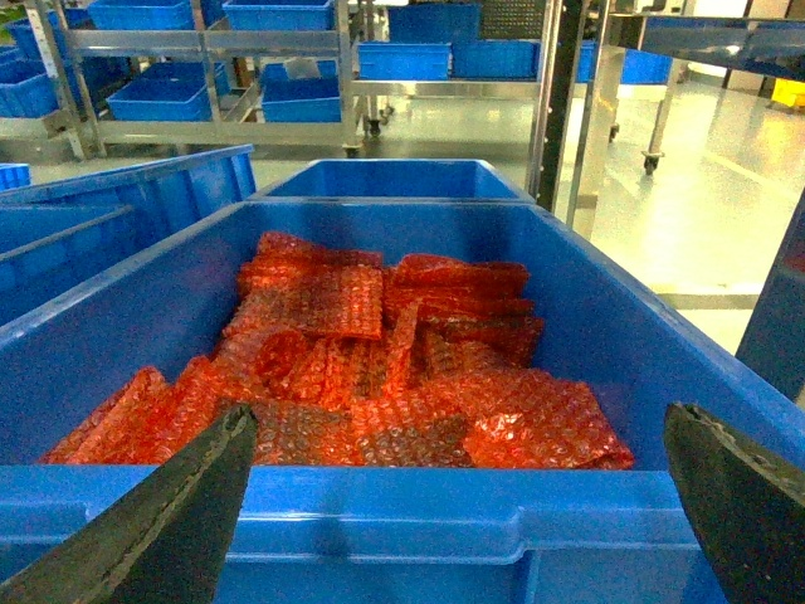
how far forward must the claw go to be level with the red bags at (366, 379)
Use metres. 0.232 m.
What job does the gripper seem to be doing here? It seems to be reaching in to pick items out of a bin.
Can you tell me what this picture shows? A gripper's two dark fingers are in front of a blue plastic bin holding red bubble-wrap pouches, with metal racks of more blue bins behind it.
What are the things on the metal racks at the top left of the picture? Blue plastic bins
For alignment with the red bags at (366, 379), would you move the gripper left or right? Left.
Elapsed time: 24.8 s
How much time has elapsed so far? So far, 24.8 seconds have elapsed.
